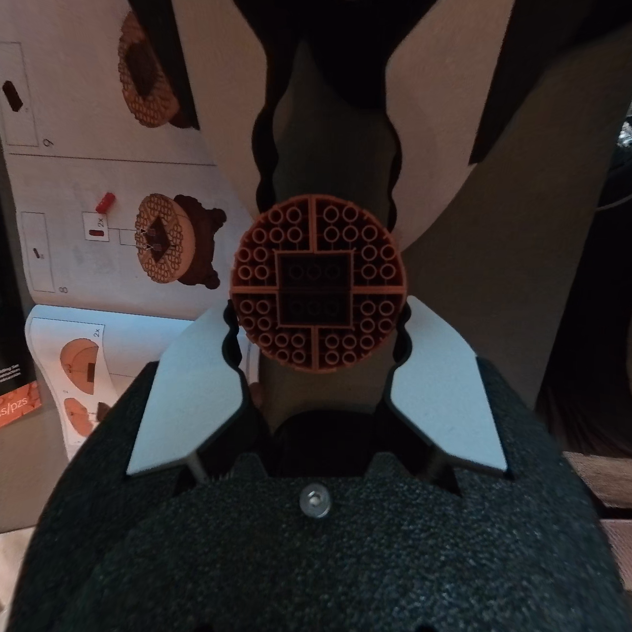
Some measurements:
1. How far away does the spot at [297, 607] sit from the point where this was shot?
The camera is 4cm from the spot at [297, 607].
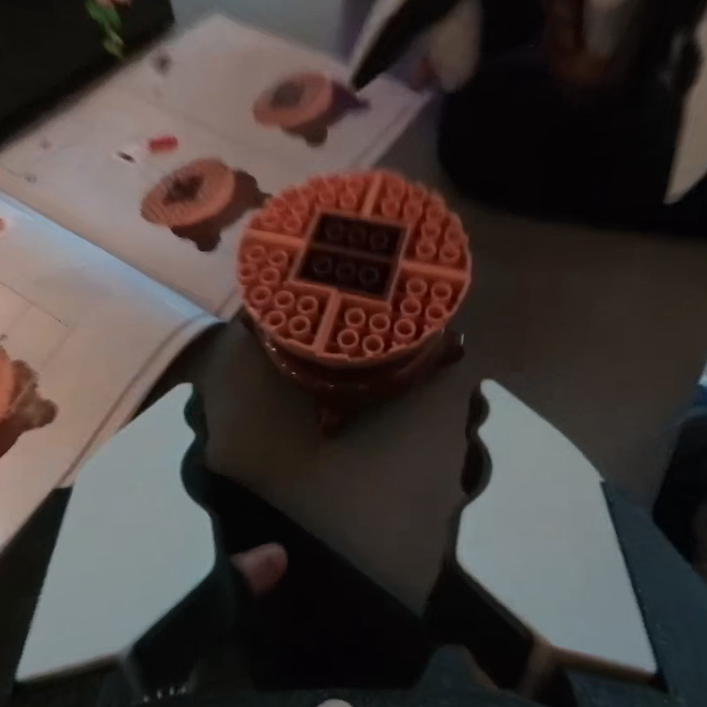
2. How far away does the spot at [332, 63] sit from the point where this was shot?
The camera is 32cm from the spot at [332, 63].
